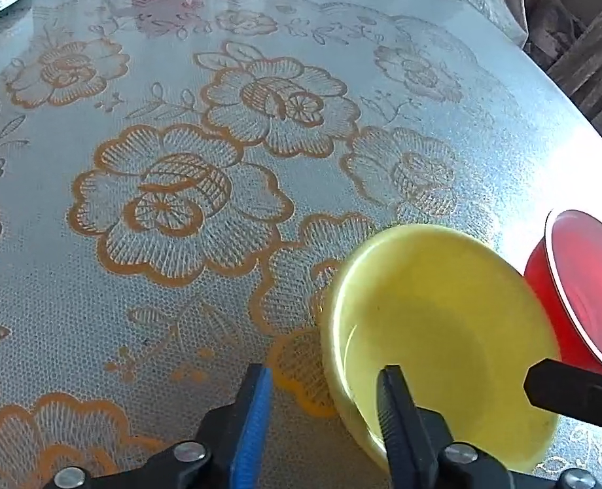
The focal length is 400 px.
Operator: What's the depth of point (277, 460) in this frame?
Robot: 13.9 cm
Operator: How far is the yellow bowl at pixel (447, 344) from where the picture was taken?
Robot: 17.3 cm
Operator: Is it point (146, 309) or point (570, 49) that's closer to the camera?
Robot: point (146, 309)
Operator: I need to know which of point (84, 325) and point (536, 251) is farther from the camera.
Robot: point (536, 251)
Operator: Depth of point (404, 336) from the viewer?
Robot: 17.4 cm
